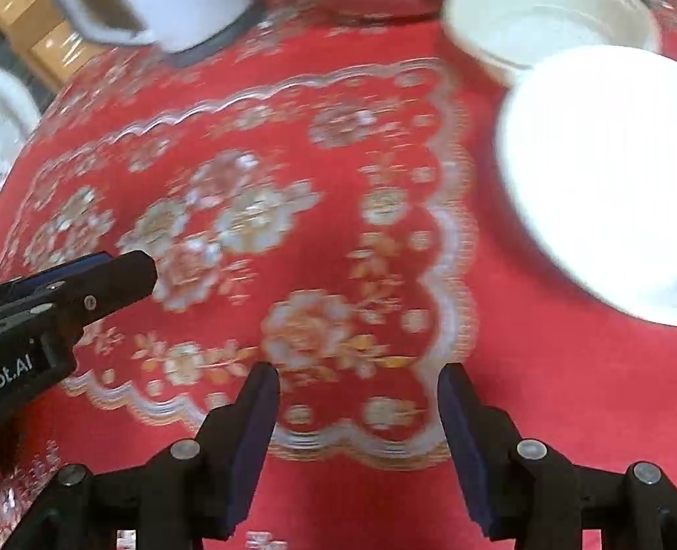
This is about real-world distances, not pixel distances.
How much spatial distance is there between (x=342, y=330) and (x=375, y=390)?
0.036 m

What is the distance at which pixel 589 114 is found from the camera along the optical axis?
6.57 inches

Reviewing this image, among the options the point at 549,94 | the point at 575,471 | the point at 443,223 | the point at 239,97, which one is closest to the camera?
the point at 575,471

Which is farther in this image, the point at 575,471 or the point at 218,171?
the point at 218,171

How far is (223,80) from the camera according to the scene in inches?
14.02

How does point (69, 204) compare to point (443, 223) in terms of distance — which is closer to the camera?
point (443, 223)

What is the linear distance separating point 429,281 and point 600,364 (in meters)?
0.096

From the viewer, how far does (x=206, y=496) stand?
0.069m

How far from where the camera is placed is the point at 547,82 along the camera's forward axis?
0.537 ft

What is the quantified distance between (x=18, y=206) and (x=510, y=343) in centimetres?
61.5

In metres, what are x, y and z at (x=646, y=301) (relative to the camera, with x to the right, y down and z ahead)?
(0.111, 0.010, 0.116)

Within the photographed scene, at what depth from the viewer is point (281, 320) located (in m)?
0.225

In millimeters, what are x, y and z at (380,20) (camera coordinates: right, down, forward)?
(35, -230, 316)

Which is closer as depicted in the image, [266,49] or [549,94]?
[549,94]

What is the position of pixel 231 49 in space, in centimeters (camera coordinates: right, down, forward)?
(-11.9, -24.3, 38.3)

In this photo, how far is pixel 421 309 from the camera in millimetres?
200

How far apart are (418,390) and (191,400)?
132 mm

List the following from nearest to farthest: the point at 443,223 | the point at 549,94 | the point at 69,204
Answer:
the point at 549,94 → the point at 443,223 → the point at 69,204

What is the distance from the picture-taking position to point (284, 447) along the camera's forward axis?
194mm

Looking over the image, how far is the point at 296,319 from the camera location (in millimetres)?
221

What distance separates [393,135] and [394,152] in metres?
0.015

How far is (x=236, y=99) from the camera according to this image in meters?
0.332
